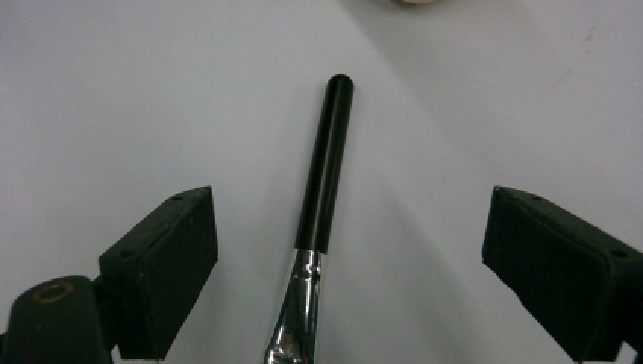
Find the depth of the spot at pixel [205, 123]. Use cm. Just the number.
Answer:
13.3
Quick one: depth of the silver ferrule near [299, 311] (cm)? Just the number.
Answer:
10.9
distance from camera to the black handle near [326, 167] (cm)? Just the number.
Answer:
12.6
How far away from the viewer does the spot at pixel [222, 337] sit (cm)? Just the number.
Answer:
11.1
Distance from the black handle near [326, 167] to the silver ferrule near [299, 311] (cm)? Just the number.
Answer:
5.2
What's the distance to the spot at pixel [577, 337] from the camera position (cm)? Just the number.
Answer:
6.6
Give me the range from the camera to the spot at pixel [37, 119]. Use cm. Just the number.
Answer:
12.5
How far apart are the spot at pixel [37, 119] and the spot at pixel [146, 199] in real space, point to point (cm)? Just the number.
Answer:
5.4
